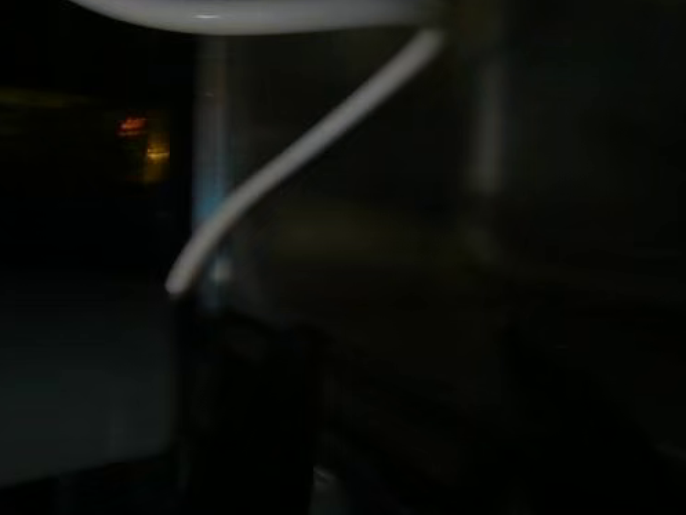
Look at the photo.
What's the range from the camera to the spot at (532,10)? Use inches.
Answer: The spot at (532,10) sits about 14in away.
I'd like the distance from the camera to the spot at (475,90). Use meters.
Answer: The spot at (475,90) sits about 0.38m away.
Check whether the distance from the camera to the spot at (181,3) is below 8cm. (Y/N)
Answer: N
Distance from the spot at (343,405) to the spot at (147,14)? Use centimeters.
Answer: My estimate is 13cm.
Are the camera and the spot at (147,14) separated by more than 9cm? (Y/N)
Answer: Y
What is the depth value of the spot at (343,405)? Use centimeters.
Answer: 15cm, roughly.
